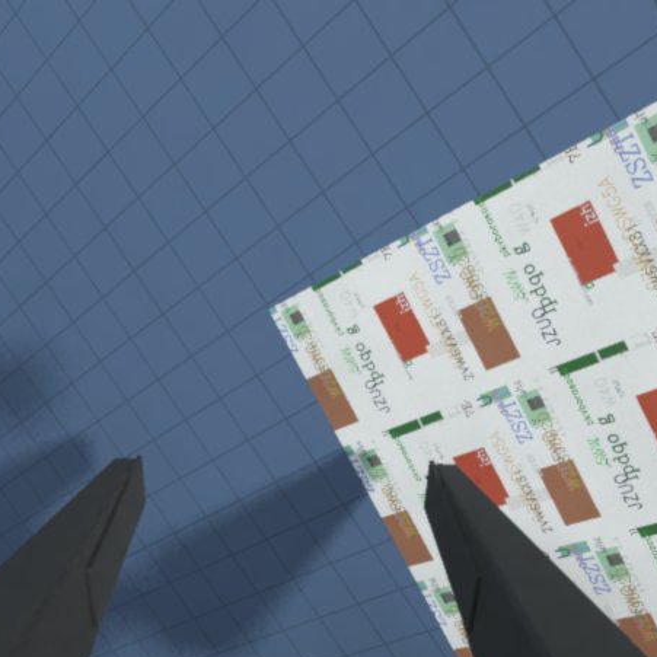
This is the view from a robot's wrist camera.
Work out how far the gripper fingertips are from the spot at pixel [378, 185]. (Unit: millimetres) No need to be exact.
83mm
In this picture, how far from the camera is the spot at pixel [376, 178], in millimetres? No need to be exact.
160mm
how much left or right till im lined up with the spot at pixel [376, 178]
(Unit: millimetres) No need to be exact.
right: 25mm
